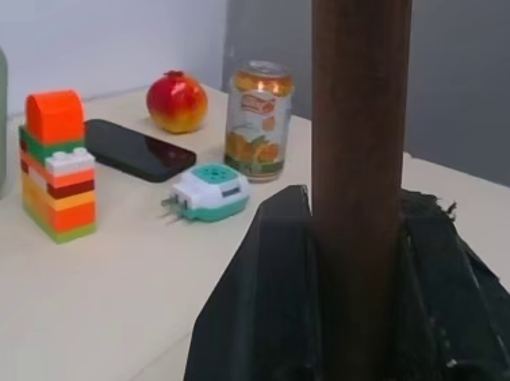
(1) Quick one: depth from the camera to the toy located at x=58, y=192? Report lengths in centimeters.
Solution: 38.6
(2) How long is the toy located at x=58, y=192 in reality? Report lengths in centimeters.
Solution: 11.2
